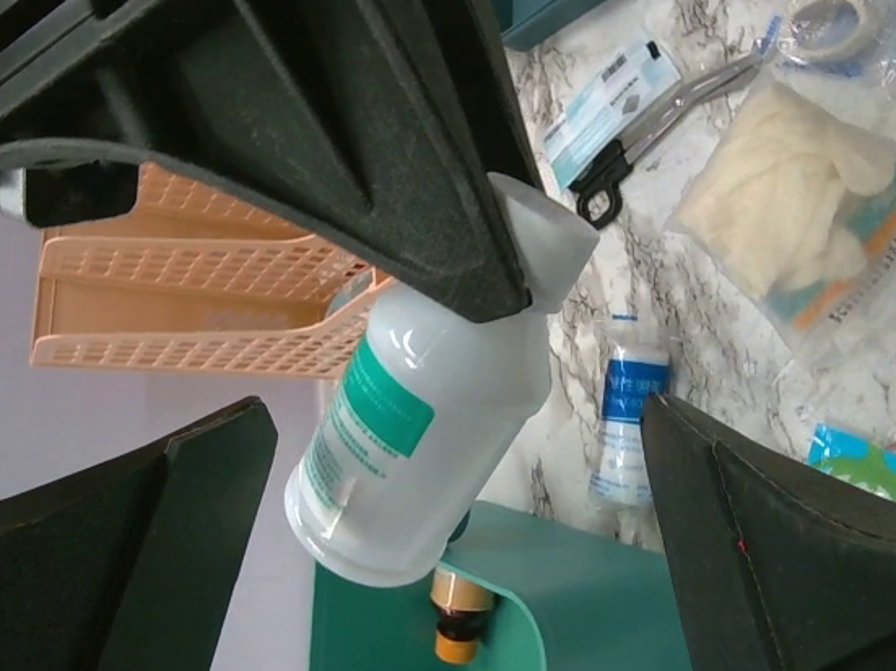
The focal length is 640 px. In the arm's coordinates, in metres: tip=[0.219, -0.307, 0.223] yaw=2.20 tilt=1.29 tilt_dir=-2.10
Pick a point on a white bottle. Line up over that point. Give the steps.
White bottle: pixel (439, 392)
Where the gripper would land: (456, 411)
Error right in the image ≈ 0.014 m (measured parallel to the ground, though from here the point appears left of the landing spot)
Error up in the image ≈ 0.002 m
Image right, in the arm's axes = (cos(yaw), sin(yaw)) = (cos(2.20), sin(2.20)) = (-0.589, 0.808)
Image up, in the arm's axes = (-sin(yaw), cos(yaw)) = (-0.808, -0.589)
Move = error right × image right + error up × image up = 0.014 × (-0.589, 0.808) + 0.002 × (-0.808, -0.589) = (-0.010, 0.010) m
New position = tip + move = (0.219, -0.307) + (-0.010, 0.010) = (0.209, -0.297) m
Distance to move = √((-0.010)² + 0.010²) = 0.014 m
Already lined up (within 0.02 m)? 0.014 < 0.02, so yes
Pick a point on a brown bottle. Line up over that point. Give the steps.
Brown bottle: pixel (461, 600)
Where the gripper would land: (456, 411)
Error right in the image ≈ -0.241 m
Error up in the image ≈ -0.099 m
Image right, in the arm's axes = (cos(yaw), sin(yaw)) = (cos(2.20), sin(2.20)) = (-0.589, 0.808)
Image up, in the arm's axes = (-sin(yaw), cos(yaw)) = (-0.808, -0.589)
Move = error right × image right + error up × image up = -0.241 × (-0.589, 0.808) + (-0.099) × (-0.808, -0.589) = (0.222, -0.136) m
New position = tip + move = (0.219, -0.307) + (0.222, -0.136) = (0.441, -0.443) m
Distance to move = √(0.222² + (-0.136)²) = 0.260 m
Already lined up (within 0.02 m)? 0.260 ≥ 0.02, so no
